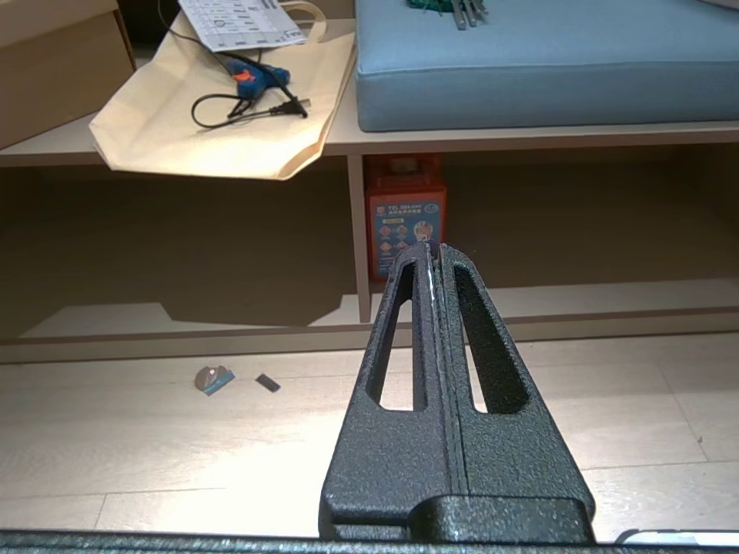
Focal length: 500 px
- I need to know if the shoe shelf @ <586, 295> is closer than 200 centimetres to the camera. True or false?
- True.
- Pixel <299, 191> to the shoe shelf @ <586, 295>, how far? Measure in centimeters. Roughly is fine. Don't use digits.
- Sixty-six centimetres.
- How long would a straight line from pixel <643, 248> to pixel <161, 418> be? Measure in centimeters. Roughly is fine. Don't use digits.
- Ninety-six centimetres.
- Along the viewing direction, how far away is pixel <299, 191>? Measure in centimeters. Roughly is fine. Don't use digits.
- One hundred sixteen centimetres.
